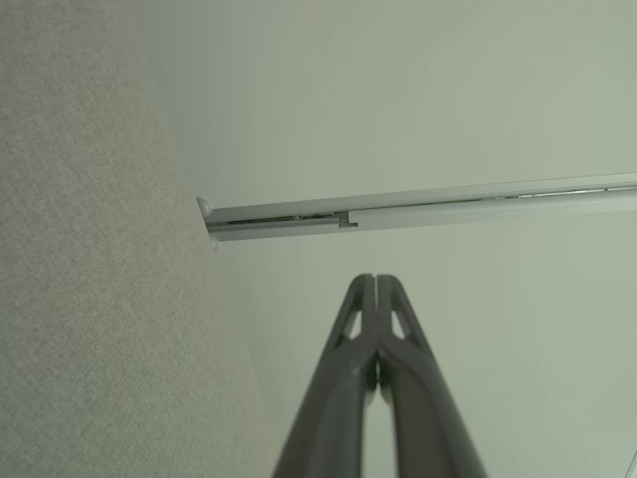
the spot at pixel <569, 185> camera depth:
68 centimeters.
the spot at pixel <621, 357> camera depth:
83 centimeters.
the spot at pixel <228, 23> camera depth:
62 centimeters.
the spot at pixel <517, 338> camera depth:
83 centimeters.
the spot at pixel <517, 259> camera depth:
74 centimeters.
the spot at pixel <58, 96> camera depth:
24 centimeters.
